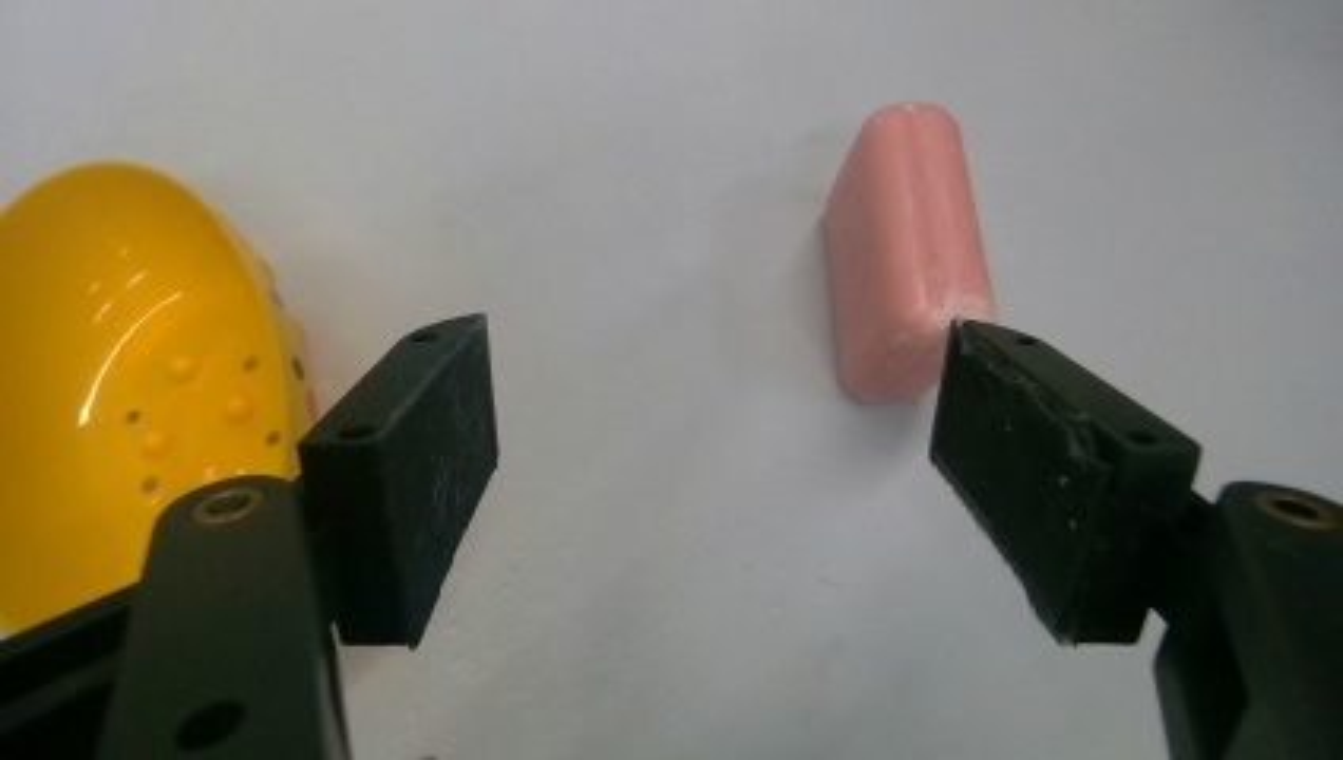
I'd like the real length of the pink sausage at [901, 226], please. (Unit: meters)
0.084 meters.
